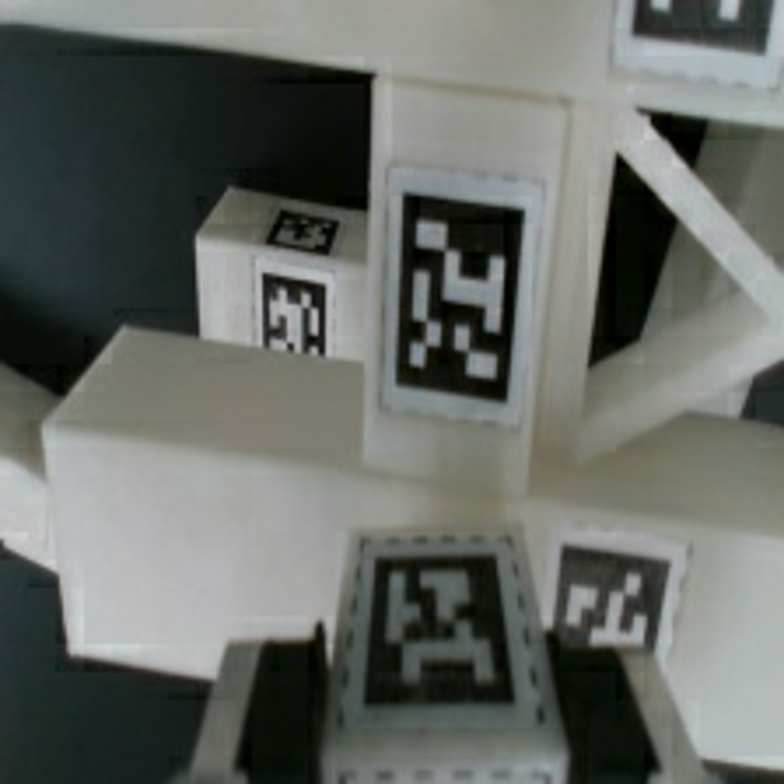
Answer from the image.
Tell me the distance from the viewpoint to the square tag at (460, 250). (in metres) 0.089 metres
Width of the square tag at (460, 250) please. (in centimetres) 2.4 centimetres
